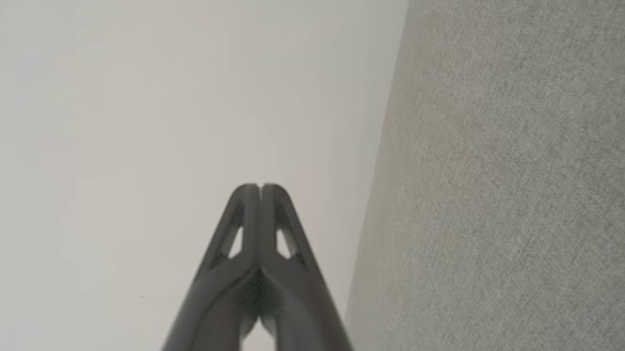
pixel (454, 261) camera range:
286 millimeters
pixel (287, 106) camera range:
592 millimeters
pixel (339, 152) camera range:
643 millimeters
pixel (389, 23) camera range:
567 millimeters
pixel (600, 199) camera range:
179 millimeters
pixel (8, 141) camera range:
532 millimeters
